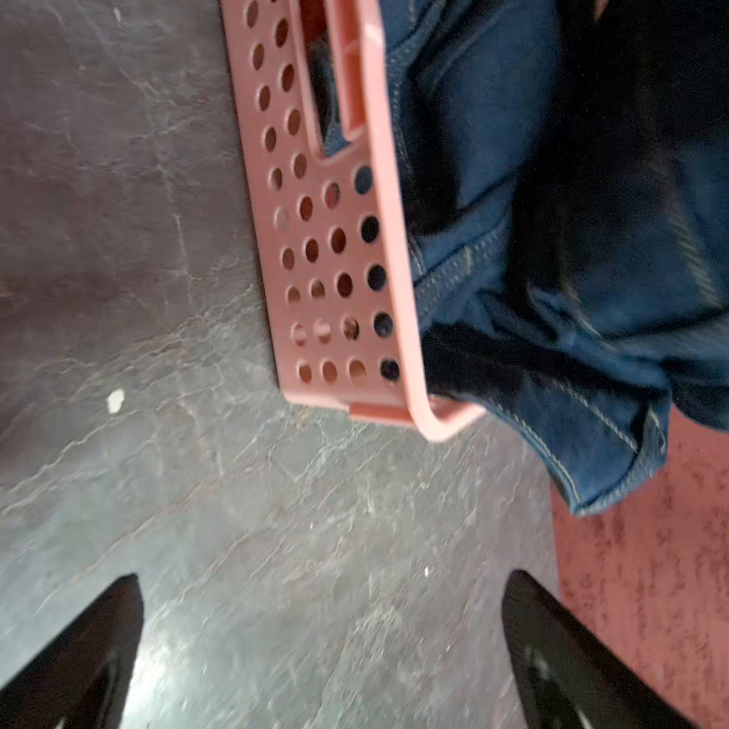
Operator: In the end effector's frame, what displacement reaches the denim? A rough figure will do.
Robot: Right: 11 centimeters, then up: 8 centimeters, then forward: 9 centimeters
Operator: Is the gripper's aim off the pink perforated basket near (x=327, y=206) by no more than 3 centimeters? (Y/N)
Robot: N
Operator: Guess how far the pink perforated basket is from the lens. A rough figure will do.
Robot: Roughly 15 centimeters
